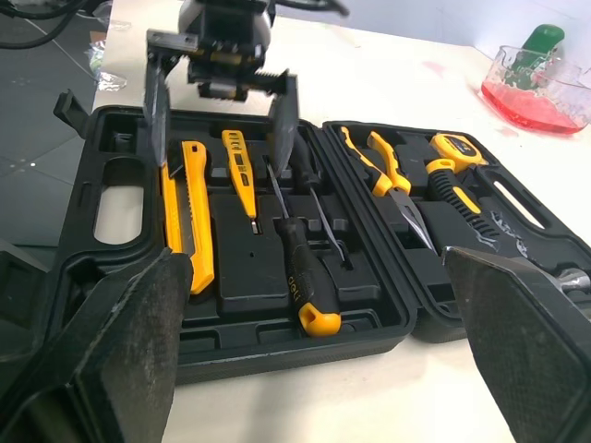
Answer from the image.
- the spot at 204,30 observed depth (centimeters): 21.4
- measured depth of the spot at 499,382 (centimeters): 7.5
- camera range to the spot at 212,193 (centimeters): 26.9
- the spot at 417,129 minus the spot at 125,122 depth (centimeters): 9.5
